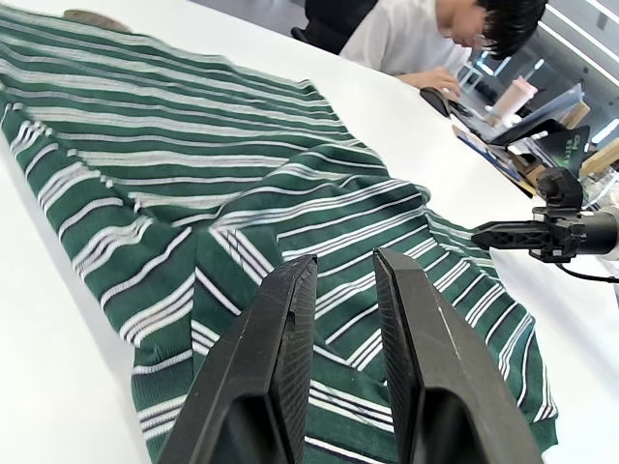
Prompt: What's the distance from my viewpoint to the surface at (421, 324)?
A) 4 cm
B) 2 cm
C) 3 cm
D) 6 cm
Response: D

Prompt: How far back from the lens is the surface at (414, 245)?
A) 15 cm
B) 31 cm
C) 3 cm
D) 7 cm
Response: B

Prompt: Depth of the surface at (320, 153) from the viewer?
A) 33 cm
B) 71 cm
C) 15 cm
D) 7 cm
Response: A

Prompt: What depth would a depth sensor at the camera report for the surface at (143, 176)?
A) 21 cm
B) 14 cm
Response: A

Prompt: Which is closer: the surface at (477, 246), the surface at (92, 217)?
A) the surface at (92, 217)
B) the surface at (477, 246)
Response: A

